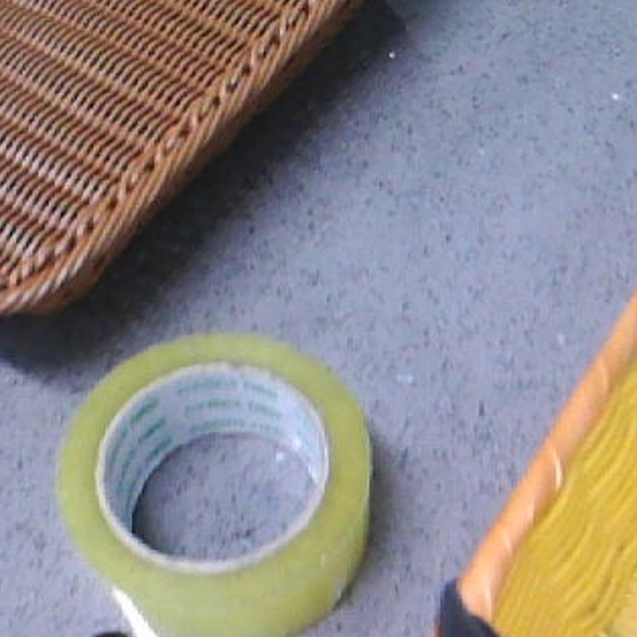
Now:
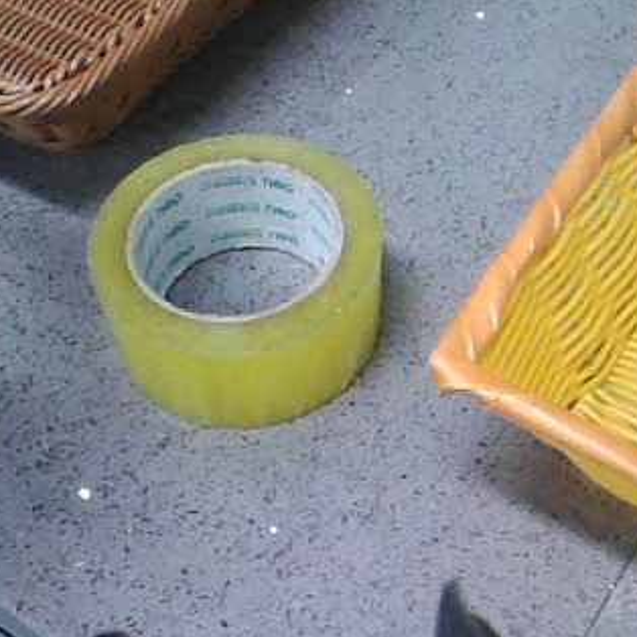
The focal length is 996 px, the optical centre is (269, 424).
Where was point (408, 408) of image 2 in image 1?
[399, 635]
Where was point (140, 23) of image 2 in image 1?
[114, 203]
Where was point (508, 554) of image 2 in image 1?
out of view
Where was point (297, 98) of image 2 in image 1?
[285, 250]
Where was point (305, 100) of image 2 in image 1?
[293, 253]
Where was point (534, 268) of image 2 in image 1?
[533, 534]
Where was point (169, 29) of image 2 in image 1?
[145, 209]
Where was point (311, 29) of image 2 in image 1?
[300, 166]
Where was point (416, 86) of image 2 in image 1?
[412, 237]
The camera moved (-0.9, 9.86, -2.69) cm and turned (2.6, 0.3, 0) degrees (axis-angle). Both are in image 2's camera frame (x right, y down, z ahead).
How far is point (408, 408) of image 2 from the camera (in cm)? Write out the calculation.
Same point in image 1: (399, 635)
Lens distortion: small
With the camera's turn undone = (399, 635) rotated by (-2.6, -0.3, 0) degrees = (395, 683)
Parallax in y = 683 - 408 = 275 px
Pixels from centre = 683 - 424 = 259 px
Depth = (focal length · move down - pixels from centre · move ahead) / parallax = (996 · 9.86 - 259 · (-2.69)) / 275 = (9820.56 - (-696.71)) / 275 = 10517.27 / 275 = 38.2 cm
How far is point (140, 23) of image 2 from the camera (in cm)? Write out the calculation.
Same point in image 1: (114, 203)
Lens distortion: small
With the camera's turn undone = (114, 203) rotated by (-2.6, -0.3, 0) degrees = (110, 250)
Parallax in y = 250 - 23 = 227 px
Pixels from centre = 250 - 424 = -174 px
Depth = (focal length · move down - pixels from centre · move ahead) / parallax = (996 · 9.86 - (-174) · (-2.69)) / 227 = (9820.56 - 468.06) / 227 = 9352.5 / 227 = 41.2 cm
